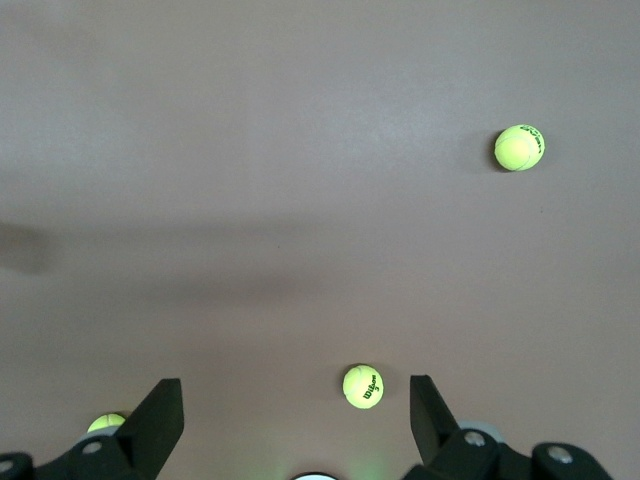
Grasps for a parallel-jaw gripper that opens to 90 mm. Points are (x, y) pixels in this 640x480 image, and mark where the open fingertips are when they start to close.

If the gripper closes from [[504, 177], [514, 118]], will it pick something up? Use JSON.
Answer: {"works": true}

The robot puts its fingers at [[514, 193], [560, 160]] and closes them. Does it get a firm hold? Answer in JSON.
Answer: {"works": false, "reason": "misses"}

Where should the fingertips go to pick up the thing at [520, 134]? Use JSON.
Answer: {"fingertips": [[515, 177], [517, 119]]}

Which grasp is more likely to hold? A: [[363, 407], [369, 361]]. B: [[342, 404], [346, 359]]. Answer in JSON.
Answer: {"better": "A", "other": "slips"}

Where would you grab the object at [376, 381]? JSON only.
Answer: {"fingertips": [[337, 387], [387, 381]]}

